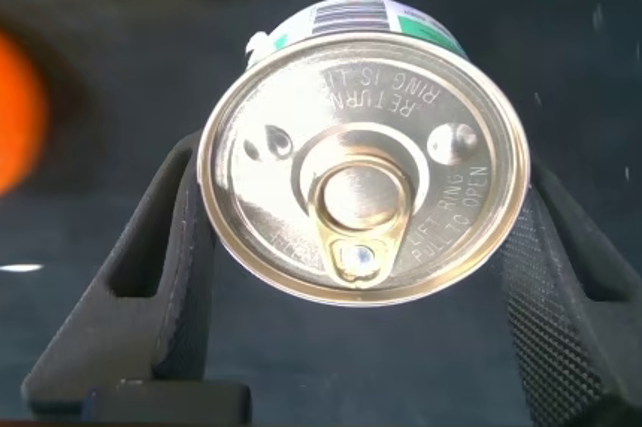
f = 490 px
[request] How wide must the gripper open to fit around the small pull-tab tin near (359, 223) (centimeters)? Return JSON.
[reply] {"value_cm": 2.2}
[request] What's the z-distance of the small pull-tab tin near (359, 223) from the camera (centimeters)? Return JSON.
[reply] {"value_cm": 10.6}
